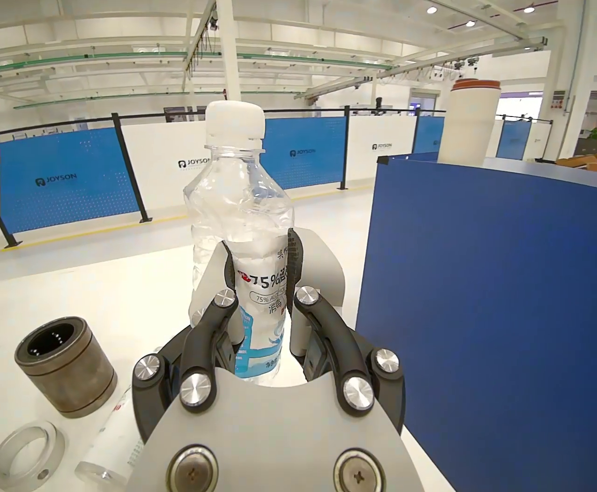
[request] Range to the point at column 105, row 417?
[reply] 0.17 m
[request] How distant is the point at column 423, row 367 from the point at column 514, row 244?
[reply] 0.31 m
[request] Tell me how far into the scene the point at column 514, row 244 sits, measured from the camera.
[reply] 0.29 m
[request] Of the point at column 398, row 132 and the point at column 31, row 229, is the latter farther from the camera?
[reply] No
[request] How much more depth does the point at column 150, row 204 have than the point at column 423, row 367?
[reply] 2.19 m
